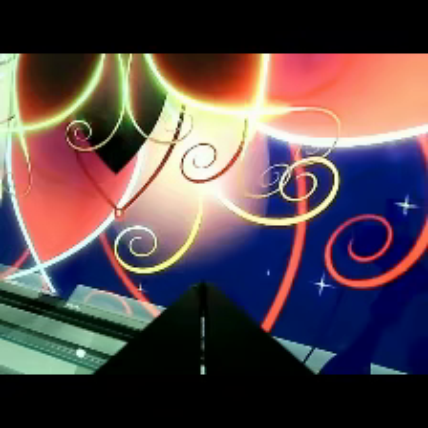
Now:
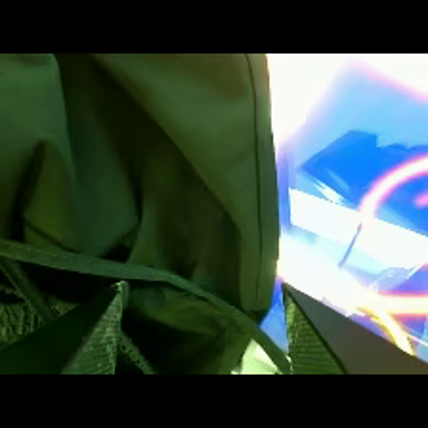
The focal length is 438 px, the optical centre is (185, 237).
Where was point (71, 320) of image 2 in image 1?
on the gripper
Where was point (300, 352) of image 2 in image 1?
on the gripper
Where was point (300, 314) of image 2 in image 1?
on the gripper
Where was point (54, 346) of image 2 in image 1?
on the gripper
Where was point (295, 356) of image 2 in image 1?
on the gripper
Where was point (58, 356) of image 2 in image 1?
on the gripper
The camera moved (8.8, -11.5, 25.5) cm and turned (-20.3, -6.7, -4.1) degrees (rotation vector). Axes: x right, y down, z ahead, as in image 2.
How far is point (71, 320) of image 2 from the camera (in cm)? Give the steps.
Same point in image 1: it moves with the camera, so can't triangulate
Estimated depth ≈ 12.9 cm
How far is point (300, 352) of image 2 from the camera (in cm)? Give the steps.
Same point in image 1: it moves with the camera, so can't triangulate
Estimated depth ≈ 14.5 cm
